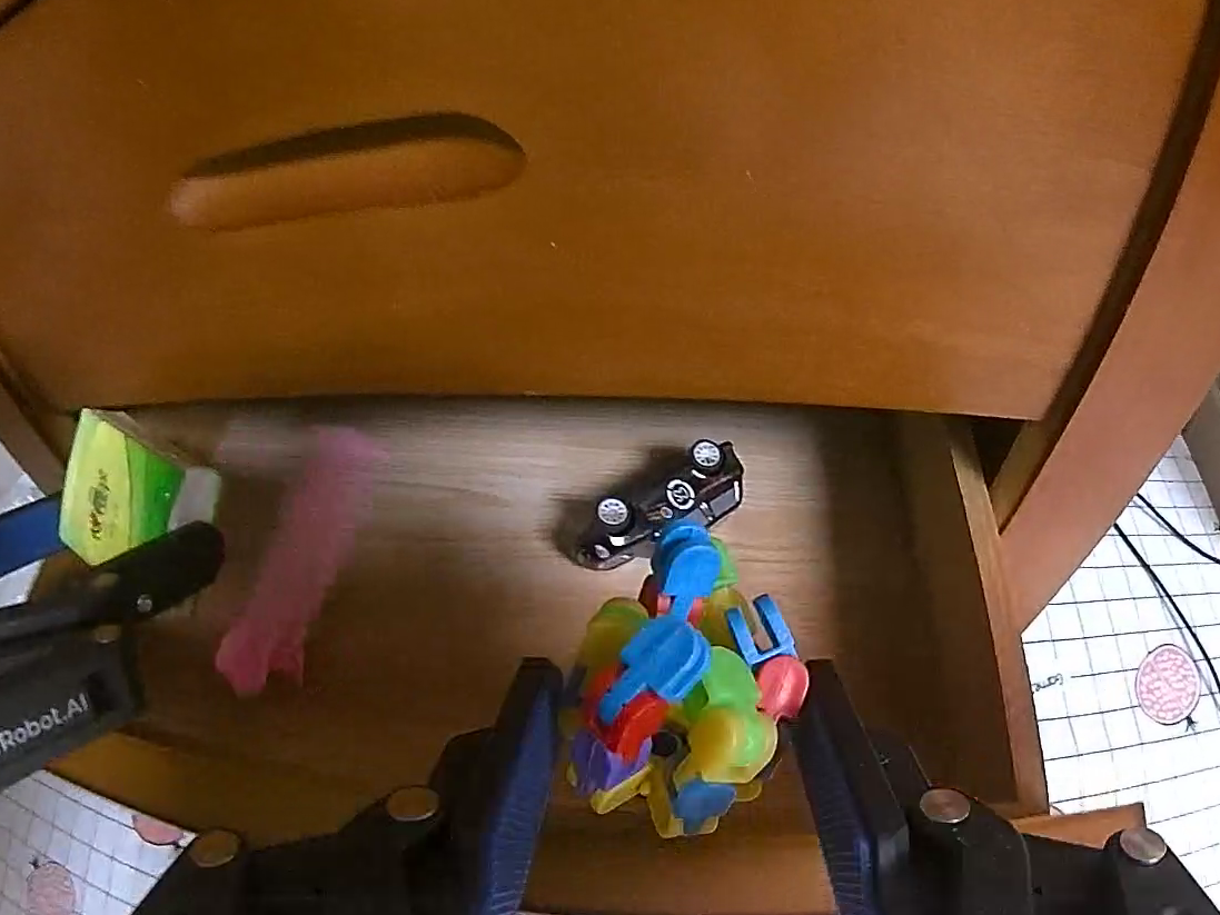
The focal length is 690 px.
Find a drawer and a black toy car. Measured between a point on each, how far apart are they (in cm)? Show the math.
Drawer: pixel (802, 100), depth ≈ 11.5 cm
Black toy car: pixel (703, 487), depth ≈ 25.6 cm
Gap across the image ≈ 7.4 cm
Depth gap = 25.6 - 11.5 = 14.1 cm
Total distance = sqrt(gap across the image^2 + depth gap^2) = sqrt(7.4^2 + 14.1^2) = 15.9 cm
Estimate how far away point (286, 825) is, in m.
0.12
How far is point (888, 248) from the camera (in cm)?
14.0
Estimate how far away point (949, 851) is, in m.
0.07
